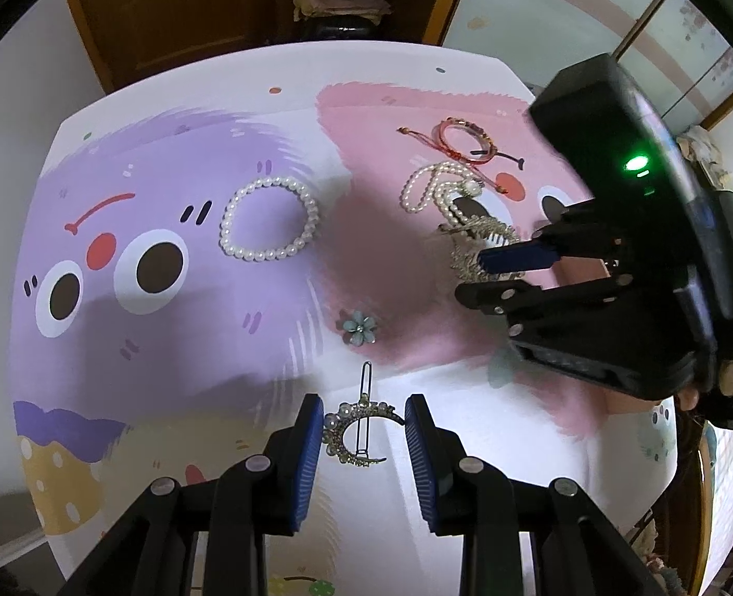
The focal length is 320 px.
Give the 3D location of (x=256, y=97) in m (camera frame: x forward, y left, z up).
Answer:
(0.265, 0.108, 0.206)

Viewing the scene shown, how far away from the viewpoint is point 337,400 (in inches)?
7.49

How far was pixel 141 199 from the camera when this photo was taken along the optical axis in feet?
0.695

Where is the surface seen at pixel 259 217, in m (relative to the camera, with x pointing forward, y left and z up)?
(0.221, 0.078, 0.060)

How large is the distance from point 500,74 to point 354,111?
0.281 metres

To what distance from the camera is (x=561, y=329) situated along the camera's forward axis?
11.1 cm

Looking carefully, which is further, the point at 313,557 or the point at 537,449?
the point at 537,449

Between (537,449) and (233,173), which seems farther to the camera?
(233,173)

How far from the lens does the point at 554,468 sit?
196 millimetres

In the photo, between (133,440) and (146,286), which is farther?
(146,286)

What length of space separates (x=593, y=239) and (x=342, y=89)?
277 mm

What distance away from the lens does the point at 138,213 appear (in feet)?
0.682

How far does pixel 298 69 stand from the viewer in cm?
29.0

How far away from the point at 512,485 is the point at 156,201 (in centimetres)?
28.7

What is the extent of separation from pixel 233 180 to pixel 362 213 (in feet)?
0.352

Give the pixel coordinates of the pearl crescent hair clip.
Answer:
[359,432]

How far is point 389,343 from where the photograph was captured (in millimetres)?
207

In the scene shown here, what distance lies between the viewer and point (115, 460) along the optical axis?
148 millimetres
